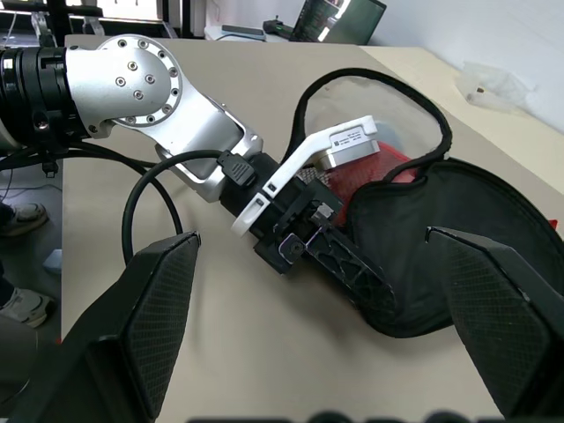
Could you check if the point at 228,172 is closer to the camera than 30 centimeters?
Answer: yes
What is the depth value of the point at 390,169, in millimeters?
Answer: I'd say 331 millimeters.
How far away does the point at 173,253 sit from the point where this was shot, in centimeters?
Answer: Close to 8.2 centimeters.
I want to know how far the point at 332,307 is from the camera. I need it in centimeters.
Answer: Its depth is about 28.4 centimeters.
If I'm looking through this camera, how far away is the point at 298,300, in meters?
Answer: Its depth is about 0.284 meters.
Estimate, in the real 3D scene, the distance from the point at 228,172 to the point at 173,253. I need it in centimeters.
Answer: Looks like 14.9 centimeters.
